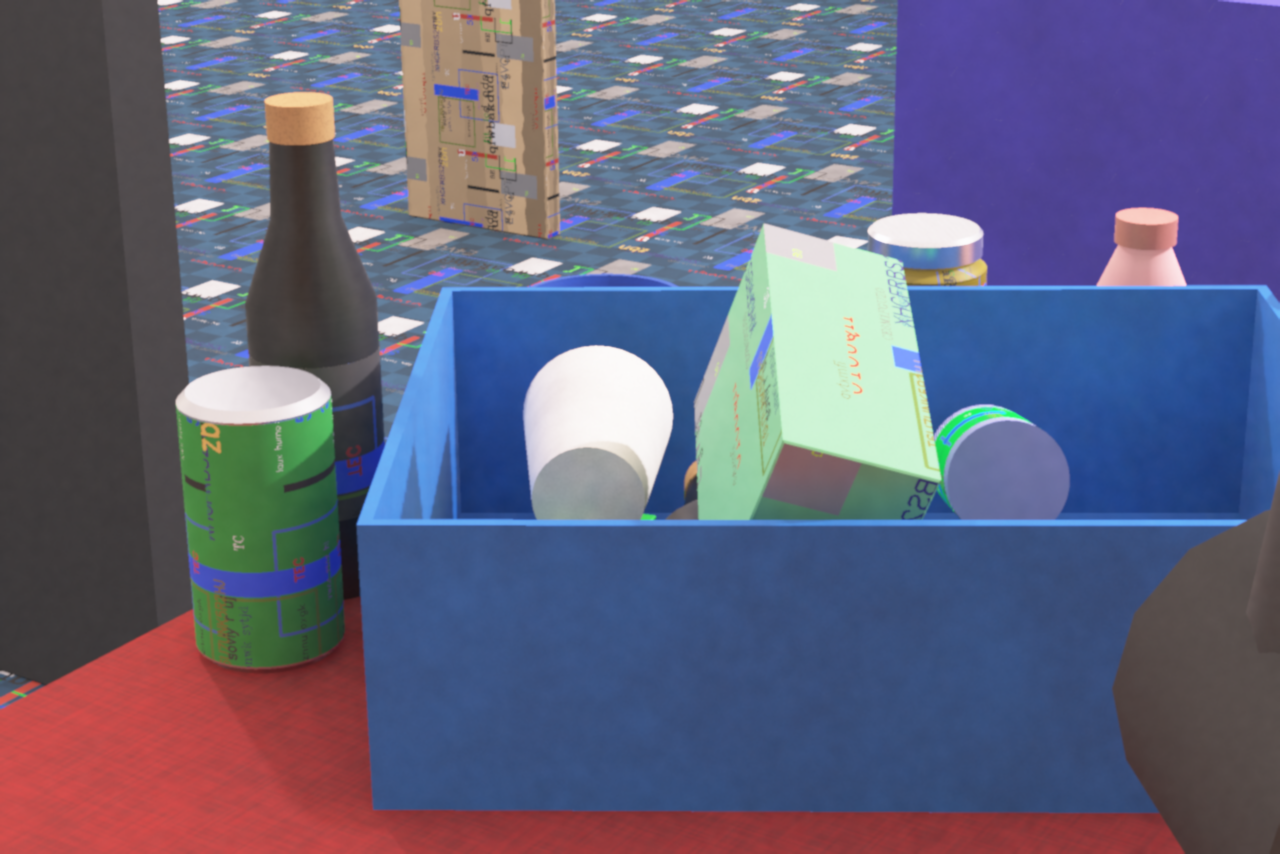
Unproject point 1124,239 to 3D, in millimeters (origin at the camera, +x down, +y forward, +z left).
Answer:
(-92, 1168, -237)

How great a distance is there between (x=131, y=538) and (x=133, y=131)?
1.303 ft

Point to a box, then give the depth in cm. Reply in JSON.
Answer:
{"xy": [815, 392], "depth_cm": 91.3}

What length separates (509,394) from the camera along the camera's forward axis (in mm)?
1180

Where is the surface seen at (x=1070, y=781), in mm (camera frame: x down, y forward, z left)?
(136, 915, -165)

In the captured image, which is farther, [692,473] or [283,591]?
[692,473]

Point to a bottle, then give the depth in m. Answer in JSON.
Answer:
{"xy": [999, 466], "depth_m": 1.029}

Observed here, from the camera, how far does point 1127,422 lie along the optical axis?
1176 millimetres

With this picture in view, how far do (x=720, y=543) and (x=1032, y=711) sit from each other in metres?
0.137

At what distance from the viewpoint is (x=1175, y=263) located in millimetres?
1174

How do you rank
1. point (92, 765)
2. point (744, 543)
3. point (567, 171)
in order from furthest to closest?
1. point (567, 171)
2. point (92, 765)
3. point (744, 543)

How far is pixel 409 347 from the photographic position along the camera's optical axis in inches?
135.34

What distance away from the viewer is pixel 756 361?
3.141 feet

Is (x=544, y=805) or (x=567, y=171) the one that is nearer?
(x=544, y=805)

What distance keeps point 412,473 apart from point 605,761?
16.4 cm

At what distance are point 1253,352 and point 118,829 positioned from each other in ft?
1.922

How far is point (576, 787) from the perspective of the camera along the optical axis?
3.024 ft

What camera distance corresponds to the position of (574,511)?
1062mm

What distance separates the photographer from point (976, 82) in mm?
1611
